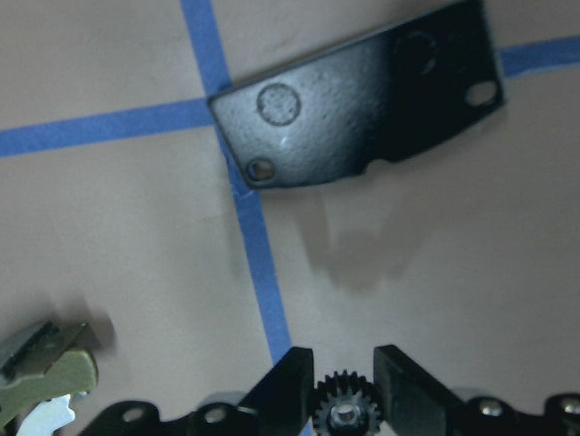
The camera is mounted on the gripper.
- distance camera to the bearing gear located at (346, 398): 13.3 cm
